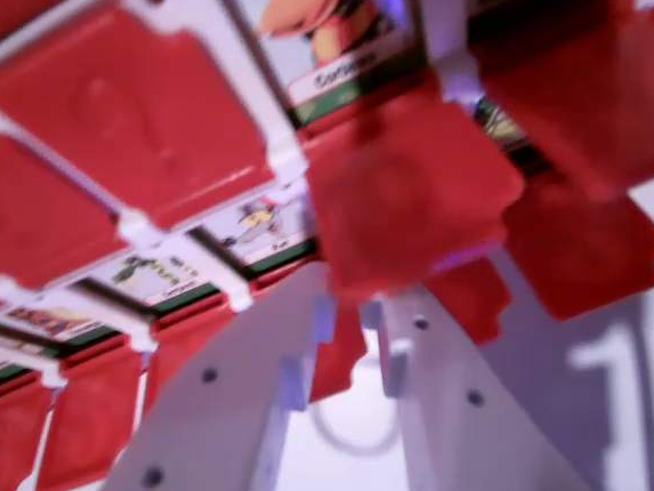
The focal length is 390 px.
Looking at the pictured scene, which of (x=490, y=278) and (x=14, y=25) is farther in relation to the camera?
(x=490, y=278)

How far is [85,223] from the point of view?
70mm

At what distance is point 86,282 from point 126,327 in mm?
18

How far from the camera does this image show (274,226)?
9.7cm

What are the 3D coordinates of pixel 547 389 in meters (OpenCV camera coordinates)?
(0.068, 0.045, 0.128)

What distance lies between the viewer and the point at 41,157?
0.194ft

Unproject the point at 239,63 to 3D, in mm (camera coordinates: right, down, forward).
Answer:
(-13, -26, 55)

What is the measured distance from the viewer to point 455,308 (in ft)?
0.282

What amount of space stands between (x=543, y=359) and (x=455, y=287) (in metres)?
0.059

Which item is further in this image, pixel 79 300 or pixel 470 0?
pixel 79 300

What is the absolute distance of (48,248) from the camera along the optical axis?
0.073 metres

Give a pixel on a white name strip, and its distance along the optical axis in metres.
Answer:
(346, 72), 0.067 metres

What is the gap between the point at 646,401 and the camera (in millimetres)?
125

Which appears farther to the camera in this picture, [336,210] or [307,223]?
[307,223]

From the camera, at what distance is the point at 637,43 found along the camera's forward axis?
0.176 feet

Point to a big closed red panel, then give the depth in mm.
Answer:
(132, 115), 56 mm

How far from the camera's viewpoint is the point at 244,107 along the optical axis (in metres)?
0.061
